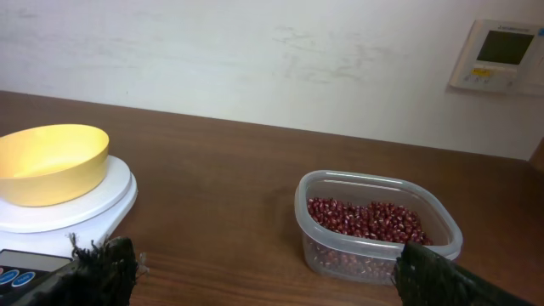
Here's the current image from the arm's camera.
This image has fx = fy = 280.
Question: On the screen, to get to the bowl seen at (53, 155), which vertical direction does the scale seen at (36, 228) need to take?
Answer: up

Question: To back the gripper away from the scale seen at (36, 228) along the image's horizontal axis, should it move left or right?
Answer: right

Question: Relative to the bowl seen at (53, 155), is the gripper positioned on the left or the right in this image?
Answer: right

